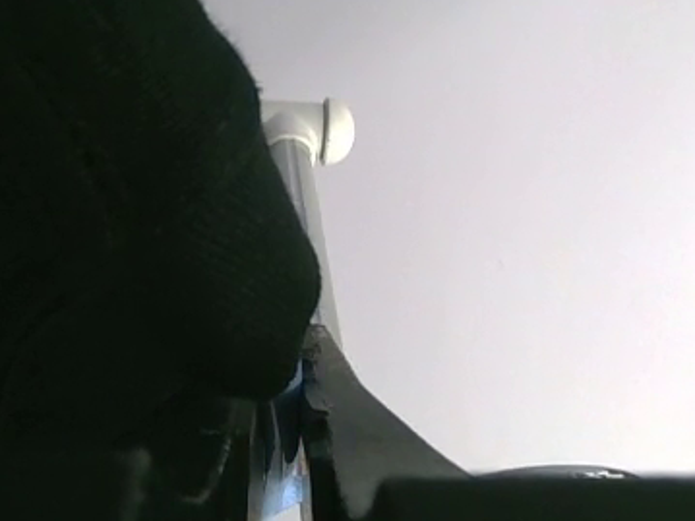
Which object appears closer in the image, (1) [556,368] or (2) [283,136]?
(2) [283,136]

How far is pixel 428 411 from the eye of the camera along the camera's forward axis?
555 mm

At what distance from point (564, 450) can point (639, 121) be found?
0.26m

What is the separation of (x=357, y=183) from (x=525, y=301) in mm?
151

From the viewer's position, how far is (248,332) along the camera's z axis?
9.7 cm

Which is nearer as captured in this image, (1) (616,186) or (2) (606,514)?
(2) (606,514)

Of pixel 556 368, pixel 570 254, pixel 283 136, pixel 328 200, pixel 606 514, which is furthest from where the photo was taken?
pixel 556 368

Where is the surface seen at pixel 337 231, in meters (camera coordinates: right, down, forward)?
(-0.007, -0.019, 0.482)

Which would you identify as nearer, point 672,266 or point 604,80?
point 604,80

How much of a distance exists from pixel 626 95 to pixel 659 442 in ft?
0.95

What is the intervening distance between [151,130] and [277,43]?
361mm

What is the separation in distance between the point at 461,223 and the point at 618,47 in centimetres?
14.1

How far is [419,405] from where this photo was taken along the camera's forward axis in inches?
21.71

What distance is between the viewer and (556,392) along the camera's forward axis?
0.57 meters

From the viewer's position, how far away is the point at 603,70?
1.525 feet

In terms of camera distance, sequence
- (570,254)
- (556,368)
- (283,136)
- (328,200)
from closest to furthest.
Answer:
(283,136)
(328,200)
(570,254)
(556,368)

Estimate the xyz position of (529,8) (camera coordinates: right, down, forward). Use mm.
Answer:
(105, -146, 441)

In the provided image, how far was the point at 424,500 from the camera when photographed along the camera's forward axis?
0.04m

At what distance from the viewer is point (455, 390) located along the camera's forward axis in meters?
0.55

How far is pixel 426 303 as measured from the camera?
0.52 metres

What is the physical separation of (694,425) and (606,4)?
13.53 inches

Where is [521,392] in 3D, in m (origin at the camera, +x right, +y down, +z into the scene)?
(0.127, 0.096, 0.564)

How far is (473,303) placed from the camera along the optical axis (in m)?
0.52
